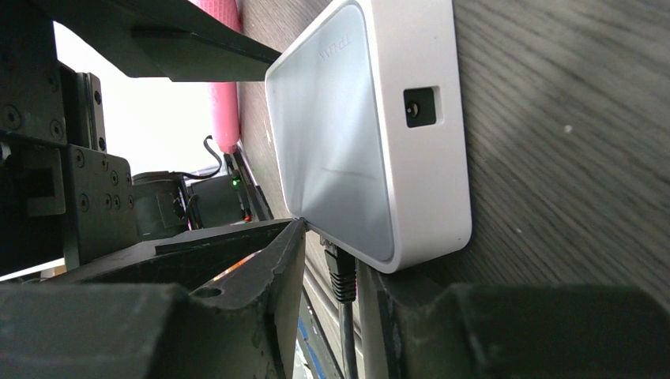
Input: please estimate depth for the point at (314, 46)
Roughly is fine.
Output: 10 cm
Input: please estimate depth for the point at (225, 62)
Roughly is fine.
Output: 14 cm
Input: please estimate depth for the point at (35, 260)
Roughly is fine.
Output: 10 cm
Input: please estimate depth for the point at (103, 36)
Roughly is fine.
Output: 12 cm
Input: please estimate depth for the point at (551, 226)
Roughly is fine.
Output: 7 cm
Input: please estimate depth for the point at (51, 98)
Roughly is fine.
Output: 10 cm
